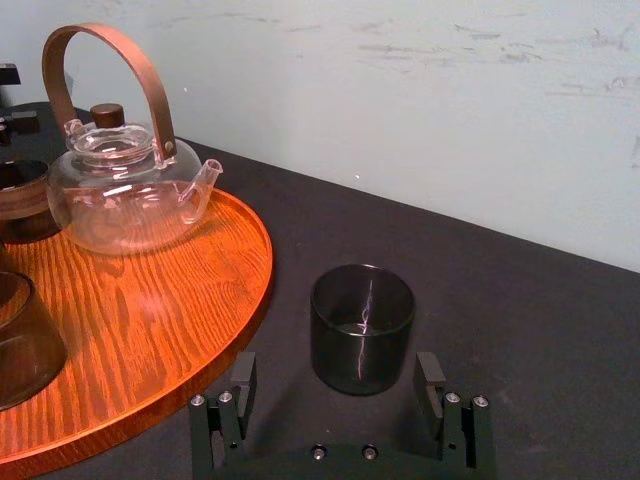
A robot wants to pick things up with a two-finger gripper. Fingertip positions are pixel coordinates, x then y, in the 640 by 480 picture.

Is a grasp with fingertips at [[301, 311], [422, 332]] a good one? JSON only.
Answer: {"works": true}

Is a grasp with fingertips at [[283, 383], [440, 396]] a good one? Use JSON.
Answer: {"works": false, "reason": "slips"}

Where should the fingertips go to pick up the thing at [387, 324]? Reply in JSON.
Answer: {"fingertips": [[295, 321], [425, 338]]}

